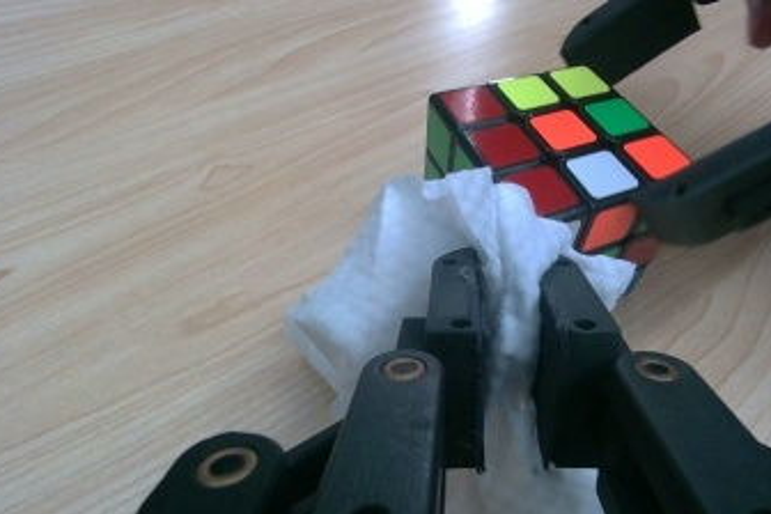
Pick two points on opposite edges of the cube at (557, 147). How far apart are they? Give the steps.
True size ≈ 5.6 cm
Endpoints: (442, 92), (639, 186)
Apparent size = sqrt((639 - 442)^2 + (186 - 92)^2) = 218 px
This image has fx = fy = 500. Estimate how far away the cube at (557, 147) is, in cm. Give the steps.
Depth = focal length * true size / apparent size = 500 * 5.6 / 218 = 12.8 cm
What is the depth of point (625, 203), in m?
0.122
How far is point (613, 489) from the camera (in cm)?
7.1
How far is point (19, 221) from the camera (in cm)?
17.2
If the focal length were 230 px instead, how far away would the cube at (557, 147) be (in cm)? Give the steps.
Depth = focal length * true size / apparent size = 230 * 5.6 / 218 = 5.9 cm
